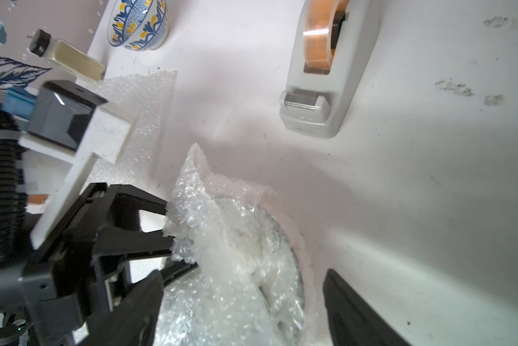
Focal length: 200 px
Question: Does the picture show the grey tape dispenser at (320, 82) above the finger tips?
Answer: yes

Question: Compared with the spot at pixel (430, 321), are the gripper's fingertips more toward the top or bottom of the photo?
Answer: top

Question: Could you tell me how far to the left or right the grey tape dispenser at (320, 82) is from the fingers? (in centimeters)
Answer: 6.3 cm to the right

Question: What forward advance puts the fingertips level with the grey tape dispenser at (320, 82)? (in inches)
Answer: 4.5 in

